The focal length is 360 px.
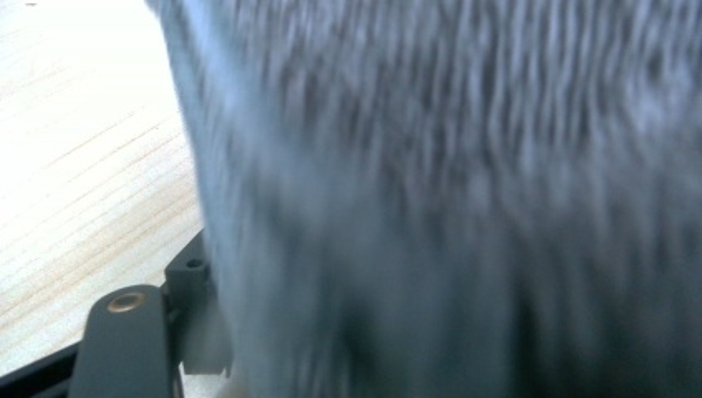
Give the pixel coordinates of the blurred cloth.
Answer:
[456, 206]

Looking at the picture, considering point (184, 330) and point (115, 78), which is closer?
point (184, 330)

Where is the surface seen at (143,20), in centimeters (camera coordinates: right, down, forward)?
(-9.6, -8.2, 16.4)

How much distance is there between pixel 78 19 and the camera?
0.164 meters

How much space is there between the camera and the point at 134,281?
0.103 meters

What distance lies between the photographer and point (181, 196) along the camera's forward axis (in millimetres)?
114

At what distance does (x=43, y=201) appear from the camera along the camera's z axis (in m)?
0.116

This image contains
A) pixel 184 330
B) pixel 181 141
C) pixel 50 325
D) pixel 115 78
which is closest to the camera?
pixel 184 330

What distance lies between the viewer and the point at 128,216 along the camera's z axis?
0.374ft

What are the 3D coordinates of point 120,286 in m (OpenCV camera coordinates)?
(-0.067, 0.025, 0.103)

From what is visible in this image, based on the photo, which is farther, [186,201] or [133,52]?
[133,52]

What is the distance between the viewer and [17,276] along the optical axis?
104mm

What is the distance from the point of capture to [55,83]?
143 mm

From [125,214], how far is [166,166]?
2.0cm

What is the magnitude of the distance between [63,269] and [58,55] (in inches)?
4.00

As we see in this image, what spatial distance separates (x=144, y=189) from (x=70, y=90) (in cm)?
6.3

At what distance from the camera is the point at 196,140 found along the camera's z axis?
0.111m
